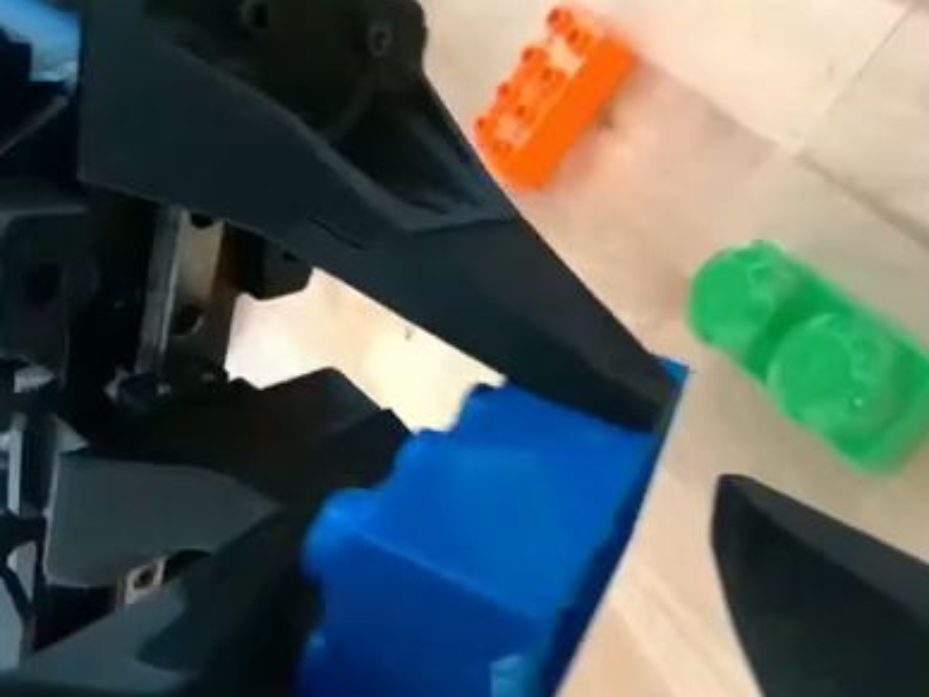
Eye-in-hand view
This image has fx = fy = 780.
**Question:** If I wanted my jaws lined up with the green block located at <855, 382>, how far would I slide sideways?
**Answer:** 7.4 cm right

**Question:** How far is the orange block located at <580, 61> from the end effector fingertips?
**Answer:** 21.7 cm

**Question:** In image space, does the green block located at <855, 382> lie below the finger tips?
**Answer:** no

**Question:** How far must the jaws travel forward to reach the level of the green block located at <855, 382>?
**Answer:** 6.2 cm

